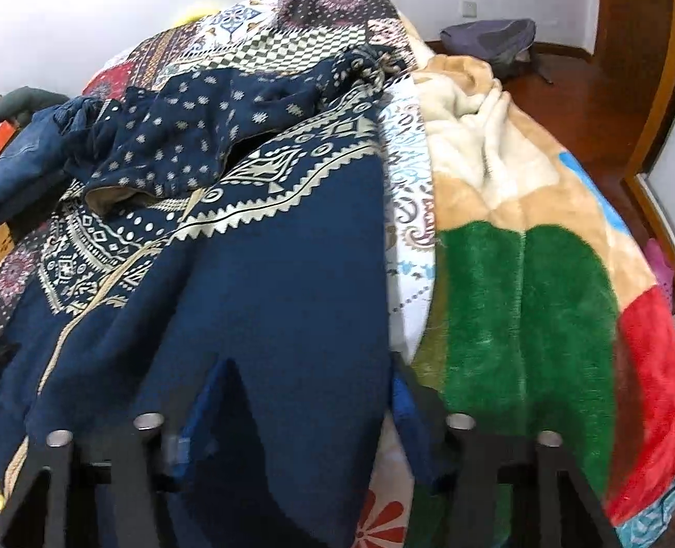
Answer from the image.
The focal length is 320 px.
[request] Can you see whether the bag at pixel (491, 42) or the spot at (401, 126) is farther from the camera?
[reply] bag at pixel (491, 42)
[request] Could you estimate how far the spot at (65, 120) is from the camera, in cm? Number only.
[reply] 30.6
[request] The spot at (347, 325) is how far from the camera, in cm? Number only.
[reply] 11.1
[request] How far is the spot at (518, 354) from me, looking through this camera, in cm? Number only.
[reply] 11.5
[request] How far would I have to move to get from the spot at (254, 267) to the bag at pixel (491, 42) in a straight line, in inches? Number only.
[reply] 56.5
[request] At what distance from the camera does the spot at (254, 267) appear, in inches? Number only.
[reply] 5.0
